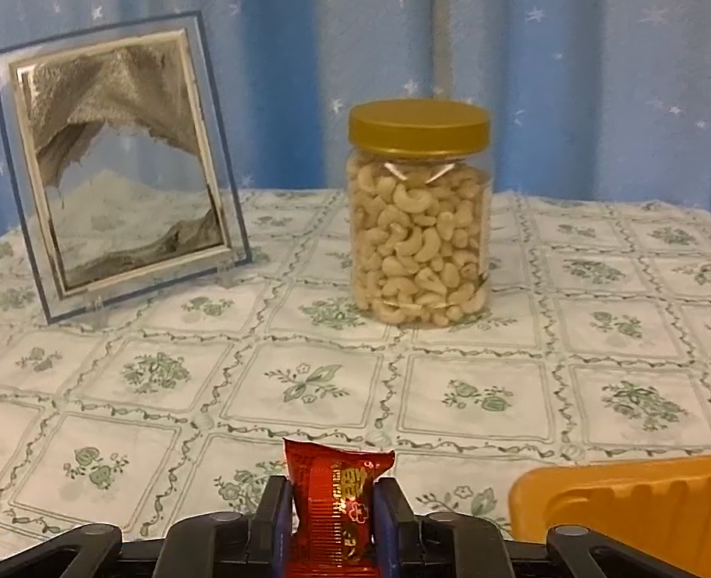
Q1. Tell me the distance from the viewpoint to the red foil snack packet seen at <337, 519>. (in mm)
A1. 126 millimetres

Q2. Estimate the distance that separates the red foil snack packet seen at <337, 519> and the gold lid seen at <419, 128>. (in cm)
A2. 27.1 centimetres

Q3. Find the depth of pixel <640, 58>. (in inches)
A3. 22.2 inches

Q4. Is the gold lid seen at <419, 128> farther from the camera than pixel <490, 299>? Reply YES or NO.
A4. NO

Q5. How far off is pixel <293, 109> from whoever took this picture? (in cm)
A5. 69.3 centimetres

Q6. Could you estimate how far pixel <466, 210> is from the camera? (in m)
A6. 0.368 metres

